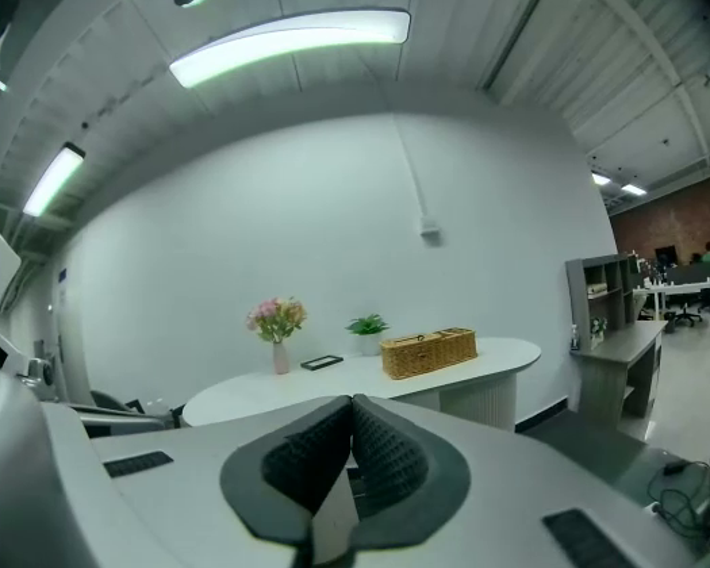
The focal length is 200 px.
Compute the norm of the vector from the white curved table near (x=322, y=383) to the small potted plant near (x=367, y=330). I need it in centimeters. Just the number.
32.7
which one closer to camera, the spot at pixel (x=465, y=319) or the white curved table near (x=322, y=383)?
white curved table near (x=322, y=383)
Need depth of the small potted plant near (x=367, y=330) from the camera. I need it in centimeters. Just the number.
87.8
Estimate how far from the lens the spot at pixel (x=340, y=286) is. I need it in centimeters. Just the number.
104.0
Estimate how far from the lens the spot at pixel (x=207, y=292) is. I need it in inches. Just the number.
40.4
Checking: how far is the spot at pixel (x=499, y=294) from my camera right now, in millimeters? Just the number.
1053
